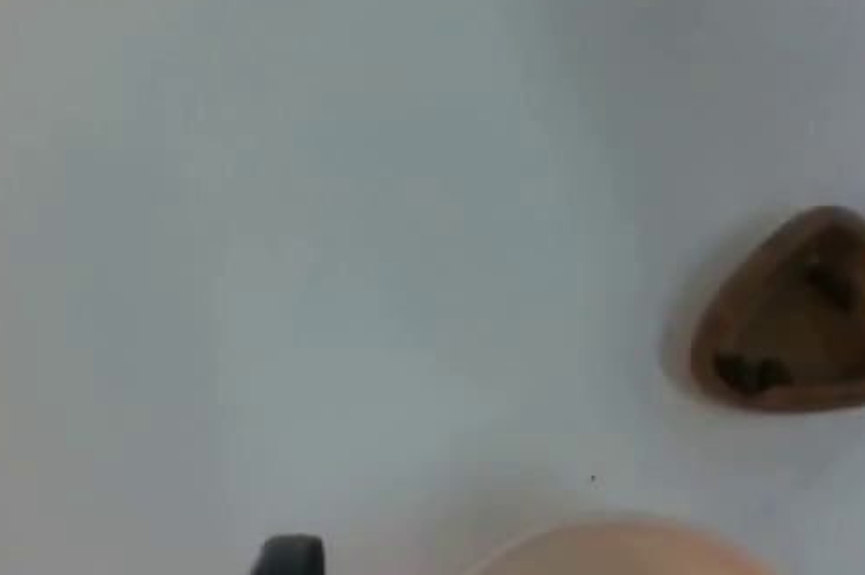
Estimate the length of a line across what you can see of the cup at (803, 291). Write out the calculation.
Actual span ≈ 7.4 cm
Edge pixels: (803, 212), (803, 412)
Span in pixels = 412 − 212 = 200 px
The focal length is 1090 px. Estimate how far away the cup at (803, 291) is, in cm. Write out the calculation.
Distance from the camera = focal length × actual span / span in pixels = 1090 × 7.4 / 200 = 40.3 cm
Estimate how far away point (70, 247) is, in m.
0.38
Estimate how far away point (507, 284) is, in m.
0.40
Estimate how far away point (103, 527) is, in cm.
34.8
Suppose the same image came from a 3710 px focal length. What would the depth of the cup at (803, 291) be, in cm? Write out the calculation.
Distance from the camera = focal length × actual span / span in pixels = 3710 × 7.4 / 200 = 137.3 cm
